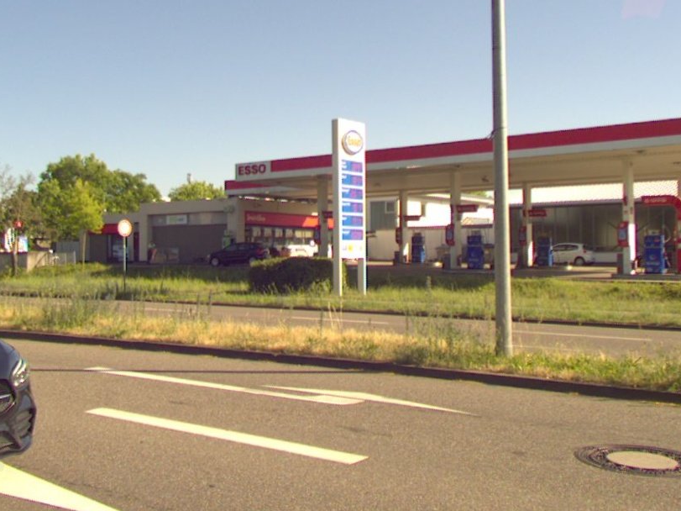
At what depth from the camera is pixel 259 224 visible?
184 ft

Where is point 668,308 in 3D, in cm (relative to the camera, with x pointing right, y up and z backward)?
(898, -141, -2458)

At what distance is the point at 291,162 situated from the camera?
43009 millimetres

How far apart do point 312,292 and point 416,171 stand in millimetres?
12195

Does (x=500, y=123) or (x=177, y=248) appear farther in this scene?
(x=177, y=248)

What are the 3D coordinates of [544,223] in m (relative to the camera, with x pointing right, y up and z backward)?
(13.88, 2.17, -60.12)

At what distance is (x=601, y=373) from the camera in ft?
29.1

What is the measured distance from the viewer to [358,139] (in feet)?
105

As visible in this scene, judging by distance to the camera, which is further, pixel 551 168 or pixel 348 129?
pixel 551 168

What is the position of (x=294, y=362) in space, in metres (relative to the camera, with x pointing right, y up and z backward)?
(-0.59, -1.30, -10.52)

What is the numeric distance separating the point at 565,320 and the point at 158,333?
12.6 meters

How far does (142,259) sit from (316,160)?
2169cm

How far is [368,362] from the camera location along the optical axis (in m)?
9.98

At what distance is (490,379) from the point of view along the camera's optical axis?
9.11 m

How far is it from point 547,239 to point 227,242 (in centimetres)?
1927

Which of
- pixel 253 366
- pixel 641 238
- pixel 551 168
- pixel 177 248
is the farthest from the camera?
pixel 177 248

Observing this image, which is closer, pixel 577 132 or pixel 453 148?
pixel 577 132

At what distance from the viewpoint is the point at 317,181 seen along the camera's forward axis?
147 ft

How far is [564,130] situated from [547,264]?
14.5m

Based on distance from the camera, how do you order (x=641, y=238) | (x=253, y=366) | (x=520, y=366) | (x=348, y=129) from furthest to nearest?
(x=641, y=238), (x=348, y=129), (x=253, y=366), (x=520, y=366)

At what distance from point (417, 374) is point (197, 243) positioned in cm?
4807

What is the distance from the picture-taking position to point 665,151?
36.0 metres

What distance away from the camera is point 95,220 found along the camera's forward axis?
39.1 meters
